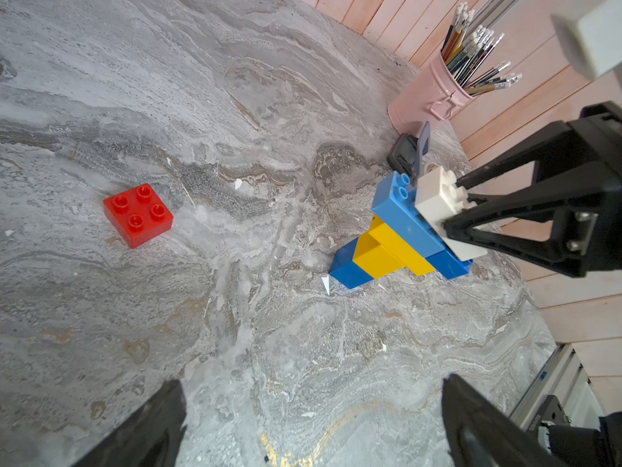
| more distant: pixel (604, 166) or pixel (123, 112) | pixel (123, 112) |
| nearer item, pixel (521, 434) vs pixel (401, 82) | pixel (521, 434) |
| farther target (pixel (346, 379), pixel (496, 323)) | pixel (496, 323) |
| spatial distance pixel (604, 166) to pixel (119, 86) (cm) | 34 |
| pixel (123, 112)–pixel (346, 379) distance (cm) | 30 |
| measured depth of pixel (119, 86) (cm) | 23 |
